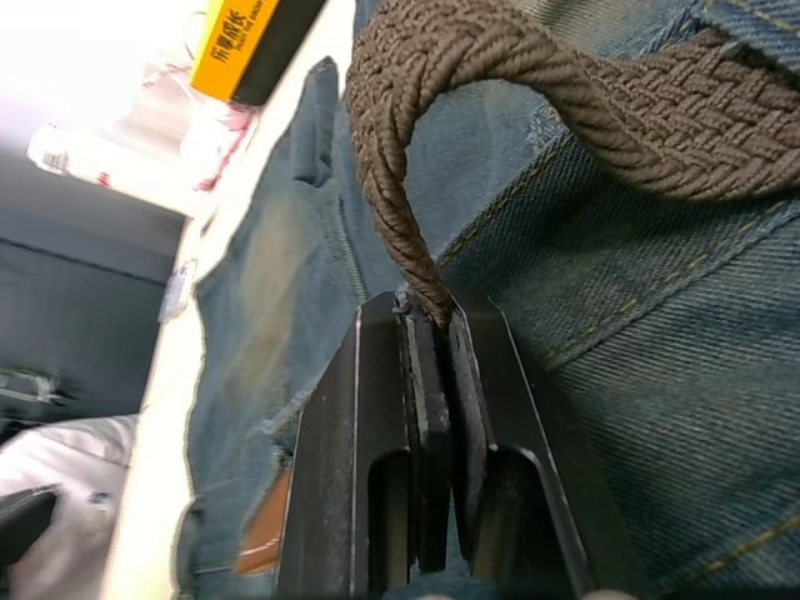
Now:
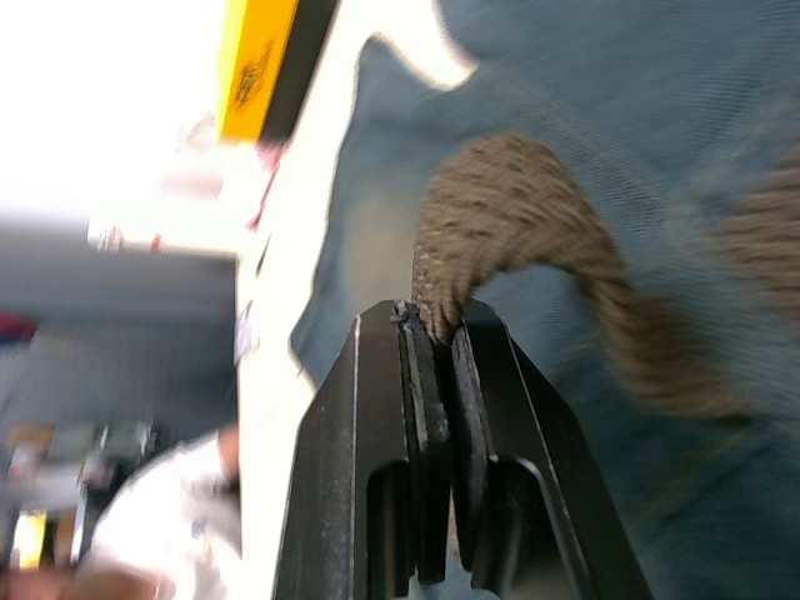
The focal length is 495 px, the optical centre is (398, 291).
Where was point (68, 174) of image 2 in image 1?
[20, 85]
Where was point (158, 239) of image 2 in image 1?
[105, 177]
